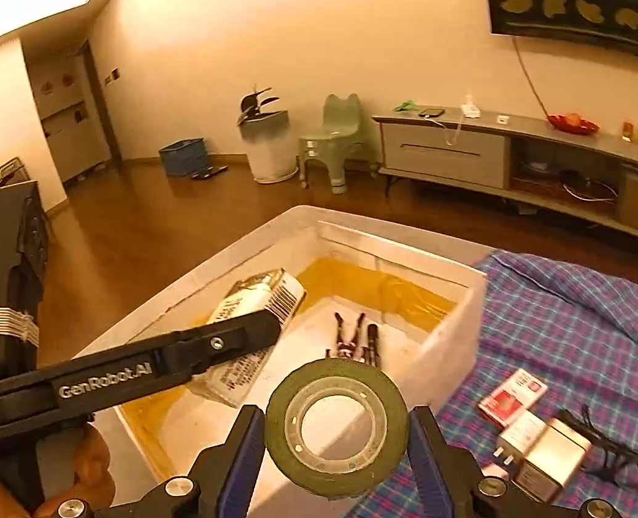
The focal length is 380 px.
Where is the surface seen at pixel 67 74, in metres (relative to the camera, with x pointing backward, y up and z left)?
(-3.997, 2.763, 3.509)

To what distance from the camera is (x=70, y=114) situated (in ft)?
13.66

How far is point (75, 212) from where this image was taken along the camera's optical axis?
3.26 metres

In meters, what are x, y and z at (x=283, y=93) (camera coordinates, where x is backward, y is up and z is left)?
(-2.394, 1.134, 0.248)

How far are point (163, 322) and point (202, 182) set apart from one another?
2.71m

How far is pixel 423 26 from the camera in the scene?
1.56 m

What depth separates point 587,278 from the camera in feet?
1.40

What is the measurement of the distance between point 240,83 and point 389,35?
130.5 cm

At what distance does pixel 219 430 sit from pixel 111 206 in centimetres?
323.7

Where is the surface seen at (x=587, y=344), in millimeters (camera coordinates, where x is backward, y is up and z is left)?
(-359, -90, -319)

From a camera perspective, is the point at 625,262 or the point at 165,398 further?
the point at 625,262

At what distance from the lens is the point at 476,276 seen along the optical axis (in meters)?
0.32

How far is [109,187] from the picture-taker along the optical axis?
3.70 meters

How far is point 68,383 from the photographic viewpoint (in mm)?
101

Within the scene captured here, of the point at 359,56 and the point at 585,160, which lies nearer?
the point at 585,160

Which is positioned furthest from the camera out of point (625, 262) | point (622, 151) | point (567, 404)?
point (625, 262)

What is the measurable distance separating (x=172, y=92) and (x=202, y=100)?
0.52 meters

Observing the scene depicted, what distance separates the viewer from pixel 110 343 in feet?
1.74

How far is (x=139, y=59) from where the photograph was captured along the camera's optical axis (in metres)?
3.30

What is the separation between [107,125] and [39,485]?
5.52 meters

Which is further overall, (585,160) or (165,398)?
(585,160)

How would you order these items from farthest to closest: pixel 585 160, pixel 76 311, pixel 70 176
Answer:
1. pixel 70 176
2. pixel 76 311
3. pixel 585 160

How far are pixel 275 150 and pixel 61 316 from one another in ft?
5.22
